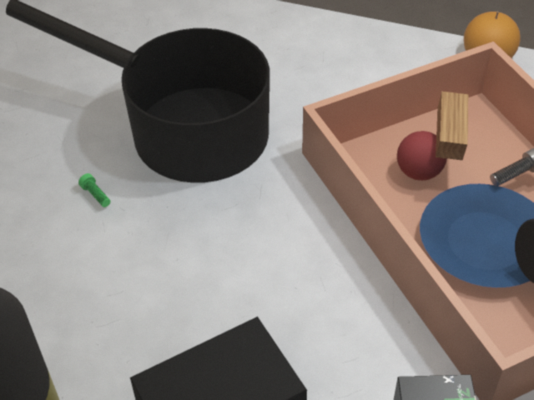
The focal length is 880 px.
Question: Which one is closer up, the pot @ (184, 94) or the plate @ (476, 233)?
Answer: The plate

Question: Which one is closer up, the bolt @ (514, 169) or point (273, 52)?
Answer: The bolt @ (514, 169)

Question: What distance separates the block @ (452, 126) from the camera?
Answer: 96.3 centimetres

